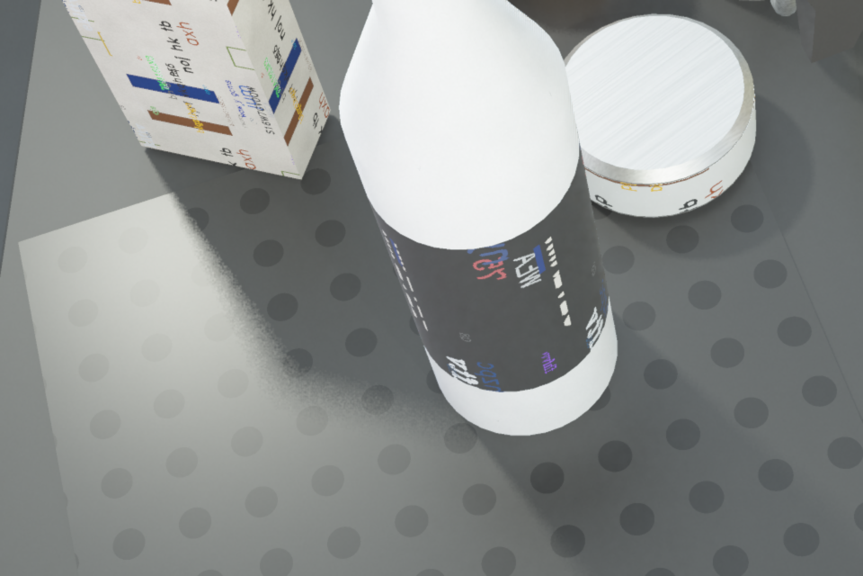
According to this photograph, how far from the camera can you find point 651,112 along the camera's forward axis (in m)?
0.804

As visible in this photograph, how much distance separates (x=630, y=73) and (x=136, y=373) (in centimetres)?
24.4

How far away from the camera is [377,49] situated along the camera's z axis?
1.971ft

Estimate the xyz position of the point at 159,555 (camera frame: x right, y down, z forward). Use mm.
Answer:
(-109, 108, 783)

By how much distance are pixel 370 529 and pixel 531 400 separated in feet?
0.274

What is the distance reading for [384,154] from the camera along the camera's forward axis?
2.040ft

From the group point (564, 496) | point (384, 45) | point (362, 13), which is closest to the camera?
point (384, 45)

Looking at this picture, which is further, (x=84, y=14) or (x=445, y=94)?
(x=84, y=14)

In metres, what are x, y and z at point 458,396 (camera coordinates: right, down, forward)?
(0.010, 0.043, 0.771)

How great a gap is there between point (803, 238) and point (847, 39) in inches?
15.72

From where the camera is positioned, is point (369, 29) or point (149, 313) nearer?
point (369, 29)

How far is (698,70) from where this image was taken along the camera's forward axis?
0.810 metres

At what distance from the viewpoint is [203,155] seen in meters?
0.870

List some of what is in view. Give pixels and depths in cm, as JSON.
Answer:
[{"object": "can", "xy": [661, 113], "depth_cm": 80.2}]

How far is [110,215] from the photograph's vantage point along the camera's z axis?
2.847ft

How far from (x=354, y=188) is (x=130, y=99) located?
10.4 centimetres

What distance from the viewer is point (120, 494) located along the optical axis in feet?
2.623

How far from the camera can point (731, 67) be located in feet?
2.649
